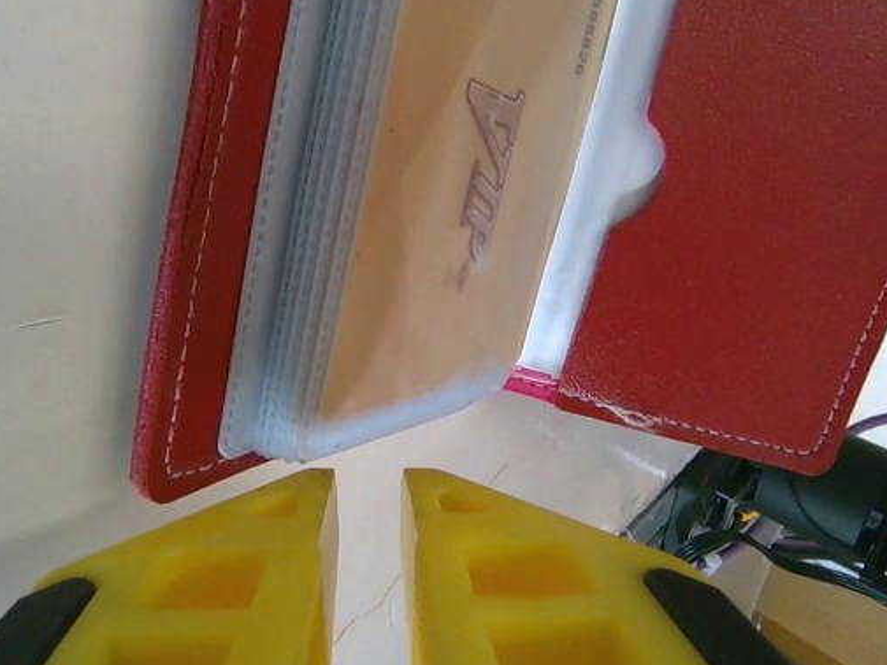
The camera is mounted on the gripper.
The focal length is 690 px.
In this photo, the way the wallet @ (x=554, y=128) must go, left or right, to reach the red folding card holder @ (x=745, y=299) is right.
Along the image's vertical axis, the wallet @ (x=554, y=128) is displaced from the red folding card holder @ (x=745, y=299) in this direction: up.
